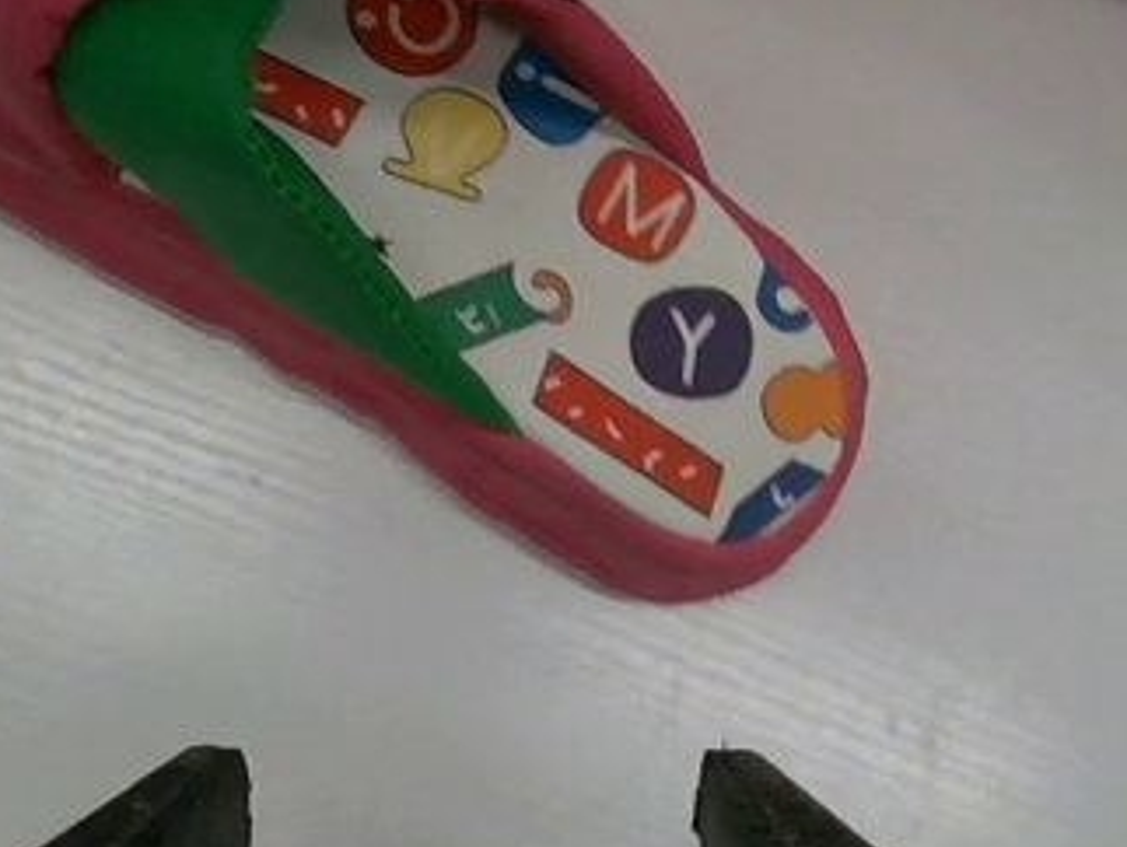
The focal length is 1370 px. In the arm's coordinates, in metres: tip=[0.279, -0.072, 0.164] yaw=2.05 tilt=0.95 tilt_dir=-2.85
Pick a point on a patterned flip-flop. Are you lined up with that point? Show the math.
Patterned flip-flop: at (239, 33)
Going straight down, the gripper lands at: (319, 725)
Offset right in the picture: about -0.022 m
Offset up in the picture: about 0.112 m
Picture right, in the arm's axes = (cos(yaw), sin(yaw)) = (cos(2.05), sin(2.05)) = (-0.461, 0.887)
Picture up, in the arm's axes = (-sin(yaw), cos(yaw)) = (-0.887, -0.461)
Move = offset right * picture right + offset up * picture up = -0.022 * (-0.461, 0.887) + 0.112 * (-0.887, -0.461) = (-0.089, -0.071) m
Target = tip + move = (0.279, -0.072) + (-0.089, -0.071) = (0.190, -0.143) m
Length of the move = sqrt((-0.089)^2 + (-0.071)^2) = 0.114 m
Lined up (within 0.02 m)? 0.114 >= 0.02, so no
